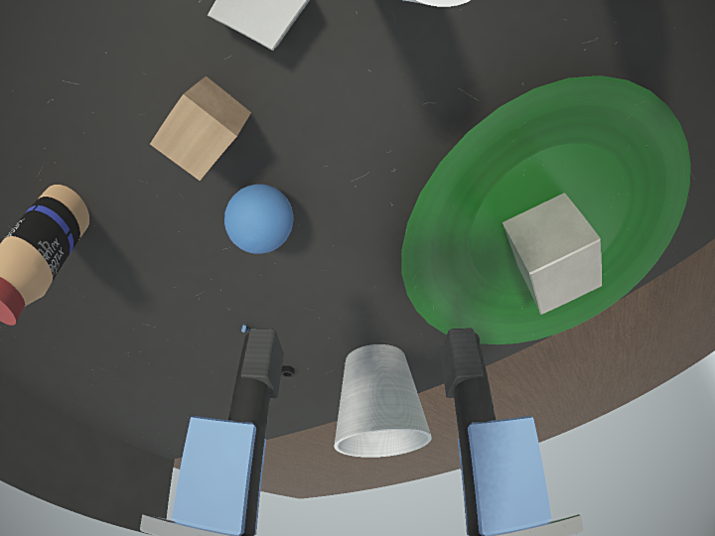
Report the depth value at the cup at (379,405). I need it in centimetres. 27.3 centimetres
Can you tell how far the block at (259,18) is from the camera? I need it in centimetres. 12.2 centimetres
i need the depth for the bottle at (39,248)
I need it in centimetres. 15.3 centimetres
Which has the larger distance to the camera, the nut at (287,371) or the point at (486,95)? the nut at (287,371)
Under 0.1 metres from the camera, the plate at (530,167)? no
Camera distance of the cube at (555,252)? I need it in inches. 7.4 inches
